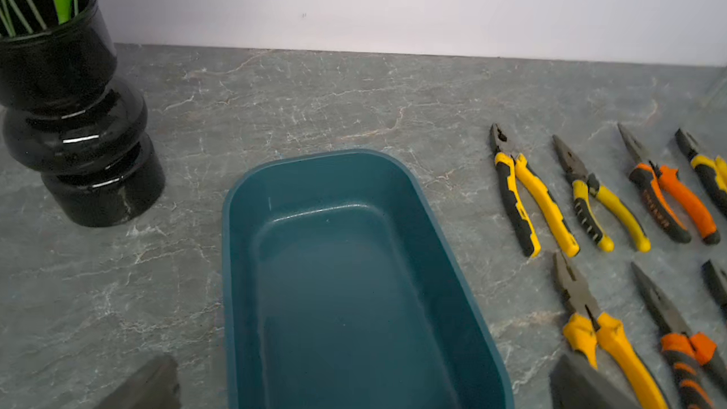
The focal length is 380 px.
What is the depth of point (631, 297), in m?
0.356
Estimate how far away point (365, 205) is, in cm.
39.0
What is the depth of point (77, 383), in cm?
27.5
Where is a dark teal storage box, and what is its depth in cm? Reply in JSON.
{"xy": [372, 404], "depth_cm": 27.8}
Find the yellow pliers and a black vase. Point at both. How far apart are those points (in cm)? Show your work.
Yellow pliers: pixel (591, 329), depth ≈ 31.4 cm
Black vase: pixel (75, 133), depth ≈ 30.2 cm
Gap across the image ≈ 44.3 cm
Depth gap = 31.4 - 30.2 = 1.2 cm
Total distance = √(gap across the image² + depth gap²) = √(44.3² + 1.2²) = 44.3 cm
